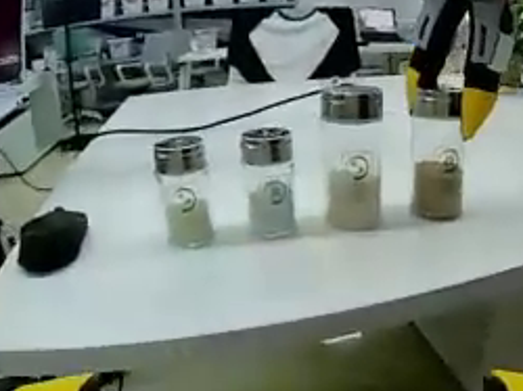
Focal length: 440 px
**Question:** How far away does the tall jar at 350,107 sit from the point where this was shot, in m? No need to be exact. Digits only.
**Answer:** 0.36

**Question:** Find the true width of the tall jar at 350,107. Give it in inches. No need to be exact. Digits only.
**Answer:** 2

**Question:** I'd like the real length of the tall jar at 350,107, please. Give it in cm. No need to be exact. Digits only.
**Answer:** 13

